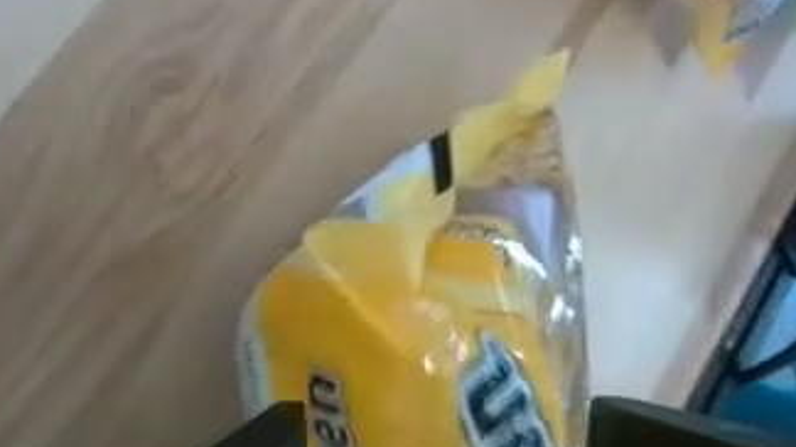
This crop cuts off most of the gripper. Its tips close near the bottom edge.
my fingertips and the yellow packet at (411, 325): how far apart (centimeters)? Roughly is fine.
2cm

